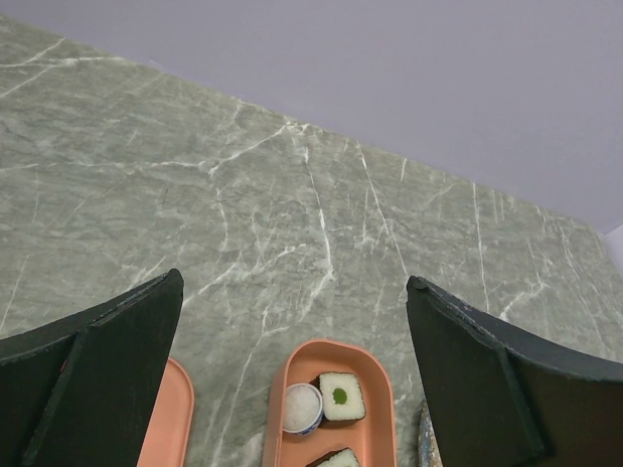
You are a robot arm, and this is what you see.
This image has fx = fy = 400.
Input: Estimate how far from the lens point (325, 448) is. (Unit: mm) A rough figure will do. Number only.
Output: 330
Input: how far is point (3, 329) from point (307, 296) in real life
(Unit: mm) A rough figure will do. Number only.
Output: 260
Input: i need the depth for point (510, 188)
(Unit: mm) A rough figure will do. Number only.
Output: 734
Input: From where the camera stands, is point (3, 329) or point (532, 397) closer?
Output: point (532, 397)
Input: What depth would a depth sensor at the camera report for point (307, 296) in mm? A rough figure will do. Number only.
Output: 419
